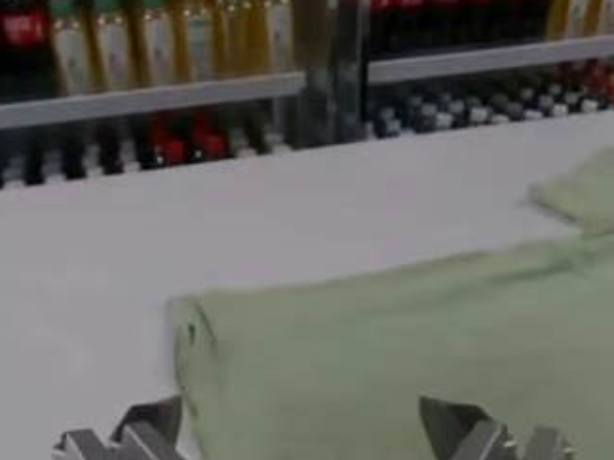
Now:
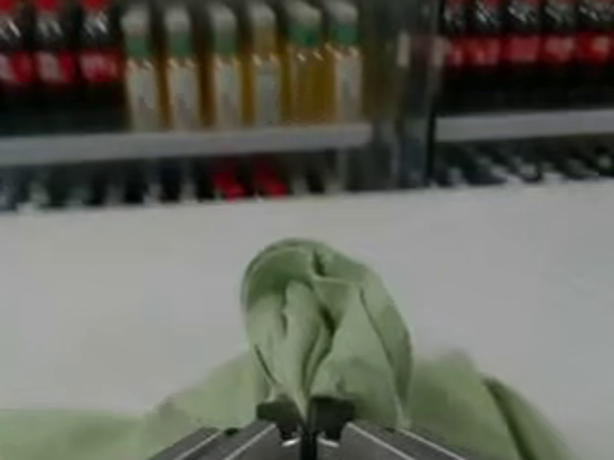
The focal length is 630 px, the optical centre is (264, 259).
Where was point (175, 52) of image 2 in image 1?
[102, 8]
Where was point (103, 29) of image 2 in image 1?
out of view
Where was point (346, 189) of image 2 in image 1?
[287, 141]
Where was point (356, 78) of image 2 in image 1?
[287, 26]
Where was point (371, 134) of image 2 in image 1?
[305, 80]
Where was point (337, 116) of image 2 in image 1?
[270, 66]
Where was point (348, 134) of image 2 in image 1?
[283, 82]
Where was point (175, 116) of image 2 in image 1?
[108, 76]
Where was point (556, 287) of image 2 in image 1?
[492, 227]
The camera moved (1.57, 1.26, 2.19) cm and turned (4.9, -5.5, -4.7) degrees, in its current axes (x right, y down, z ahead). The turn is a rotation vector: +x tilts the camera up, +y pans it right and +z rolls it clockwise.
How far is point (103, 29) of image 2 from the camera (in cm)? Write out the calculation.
Same point in image 1: out of view, so can't triangulate
Depth ~ 103.1 cm
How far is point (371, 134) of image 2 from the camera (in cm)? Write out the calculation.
Same point in image 1: (305, 80)
Lens distortion: small
Without the rotation = (305, 80) rotated by (-4.9, 5.5, 4.7) degrees = (377, 142)
Disparity in y = 142 - 134 = 8 px, too small to triangulate
Depth ~ 112.0 cm
